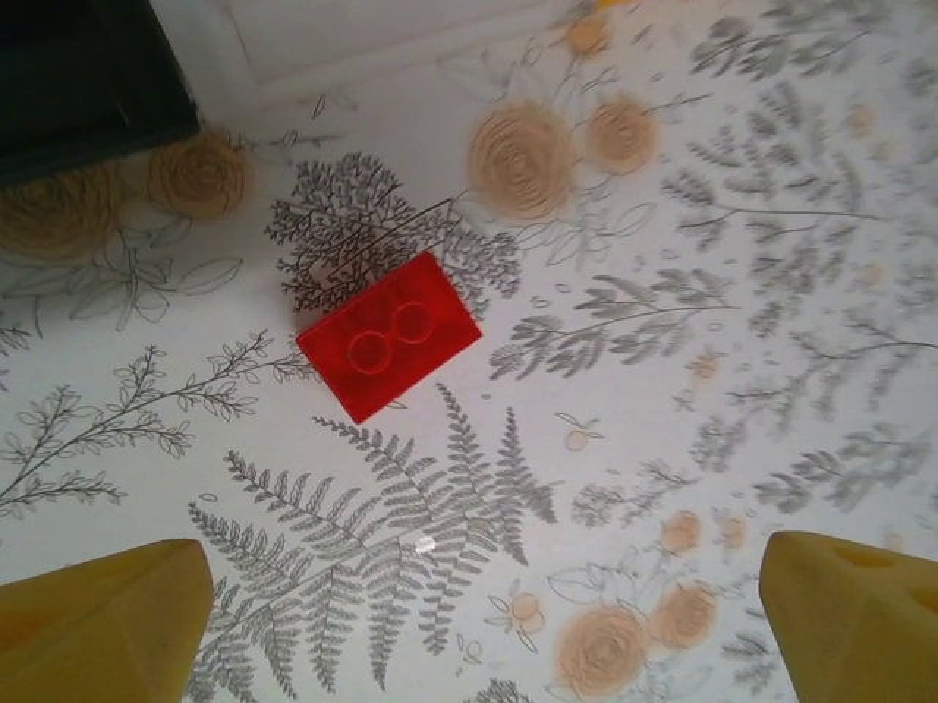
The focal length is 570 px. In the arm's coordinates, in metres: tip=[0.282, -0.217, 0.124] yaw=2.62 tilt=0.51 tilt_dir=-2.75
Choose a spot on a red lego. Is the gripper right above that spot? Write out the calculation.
Red lego: pixel (402, 328)
Spot straight below the gripper: (381, 438)
Offset right in the picture: about 0.004 m
Offset up in the picture: about 0.038 m
Picture right, in the arm's axes = (cos(yaw), sin(yaw)) = (cos(2.62), sin(2.62)) = (-0.867, 0.498)
Picture up, in the arm's axes = (-sin(yaw), cos(yaw)) = (-0.498, -0.867)
Move = offset right * picture right + offset up * picture up = 0.004 * (-0.867, 0.498) + 0.038 * (-0.498, -0.867) = (-0.022, -0.031) m
Target = tip + move = (0.282, -0.217) + (-0.022, -0.031) = (0.260, -0.248) m
Length of the move = sqrt((-0.022)^2 + (-0.031)^2) = 0.038 m
Lined up (within 0.02 m)? 0.038 >= 0.02, so no
